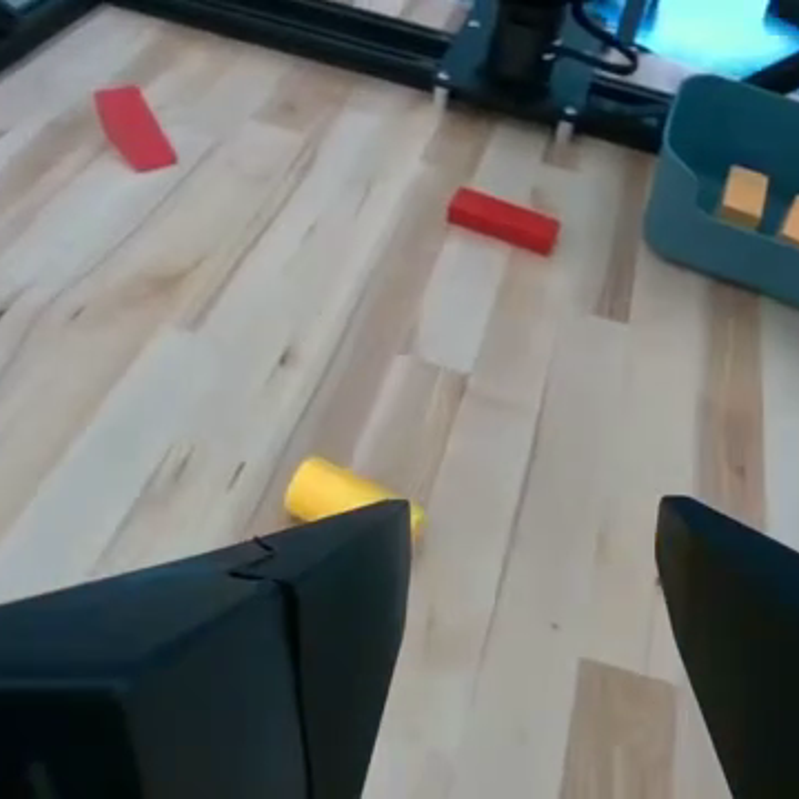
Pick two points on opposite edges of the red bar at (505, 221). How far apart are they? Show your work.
Physical size ≈ 7.6 cm
Opposite edges: (452, 204), (555, 238)
Apparent size = √((555 − 452)² + (238 − 204)²) = 108 px
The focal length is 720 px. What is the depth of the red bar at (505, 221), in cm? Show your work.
Depth = focal length × physical size / apparent size = 720 × 7.6 / 108 = 50.7 cm
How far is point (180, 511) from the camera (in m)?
0.34
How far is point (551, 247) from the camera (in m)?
0.51
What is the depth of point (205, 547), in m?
0.33
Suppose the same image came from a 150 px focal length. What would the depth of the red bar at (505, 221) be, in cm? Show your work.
Depth = focal length × physical size / apparent size = 150 × 7.6 / 108 = 10.6 cm
